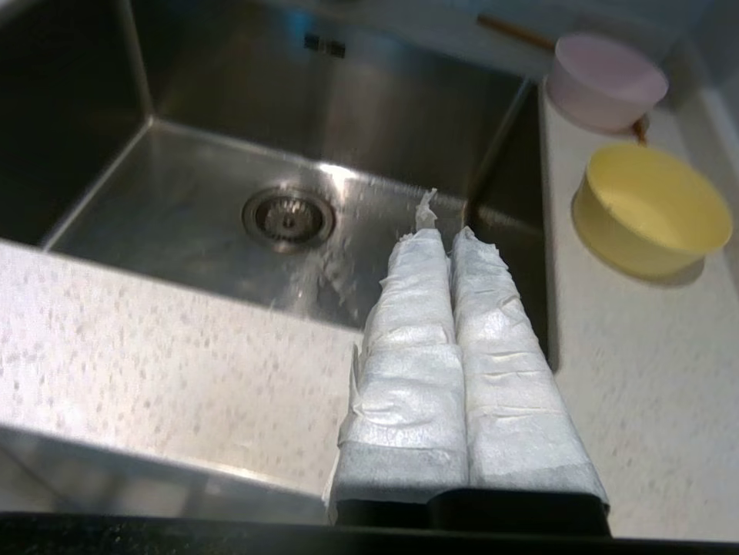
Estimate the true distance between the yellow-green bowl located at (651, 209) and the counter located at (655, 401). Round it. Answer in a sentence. They're about 0.18 m apart.
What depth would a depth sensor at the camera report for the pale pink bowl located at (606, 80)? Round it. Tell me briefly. Depth: 0.49 m.
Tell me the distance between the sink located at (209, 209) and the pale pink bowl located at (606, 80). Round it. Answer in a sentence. It comes to 0.49 m.
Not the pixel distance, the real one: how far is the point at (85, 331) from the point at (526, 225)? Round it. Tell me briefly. Straight line: 0.36 m.
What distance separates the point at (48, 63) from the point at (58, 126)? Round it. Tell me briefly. Best guess: 0.07 m.
